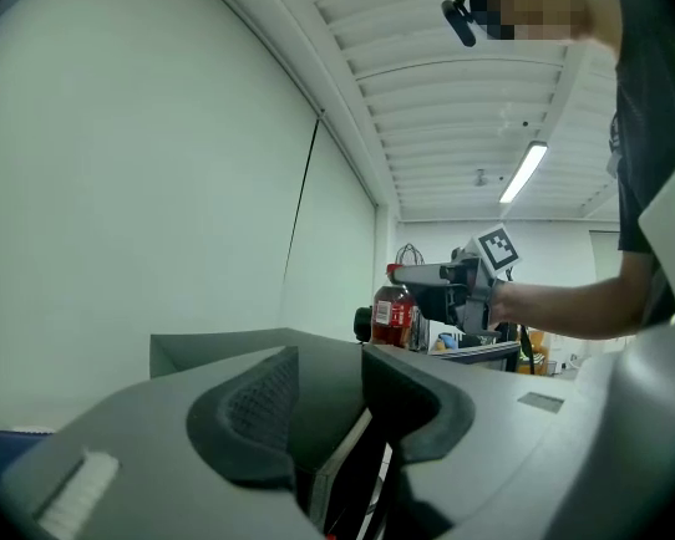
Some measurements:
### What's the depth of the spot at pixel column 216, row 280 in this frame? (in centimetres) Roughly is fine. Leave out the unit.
67

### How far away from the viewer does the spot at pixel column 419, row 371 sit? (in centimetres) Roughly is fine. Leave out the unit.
8

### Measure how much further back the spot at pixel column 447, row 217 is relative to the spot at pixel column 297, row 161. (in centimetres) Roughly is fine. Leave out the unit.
195

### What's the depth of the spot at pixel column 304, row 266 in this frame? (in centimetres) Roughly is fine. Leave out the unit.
120

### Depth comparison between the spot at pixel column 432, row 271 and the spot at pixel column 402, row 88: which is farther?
spot at pixel column 402, row 88

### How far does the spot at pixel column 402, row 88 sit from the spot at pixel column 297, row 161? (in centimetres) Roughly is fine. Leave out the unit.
119

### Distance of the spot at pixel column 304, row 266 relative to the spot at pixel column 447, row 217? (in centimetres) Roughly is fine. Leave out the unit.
296

